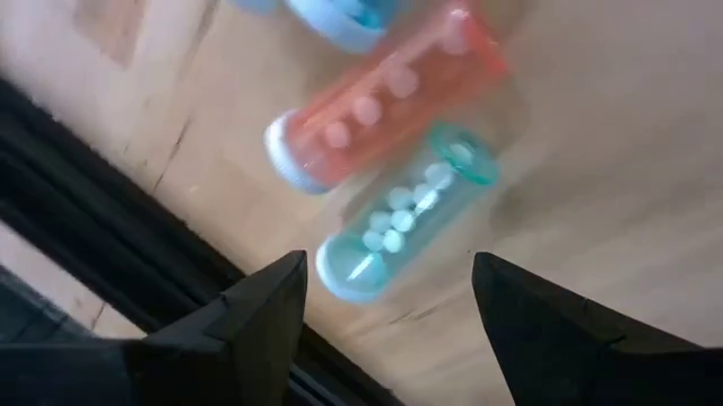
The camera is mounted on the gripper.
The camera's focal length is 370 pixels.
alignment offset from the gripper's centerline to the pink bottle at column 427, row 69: 7 millimeters right; 56 millimeters up
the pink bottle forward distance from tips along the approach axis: 8 millimeters
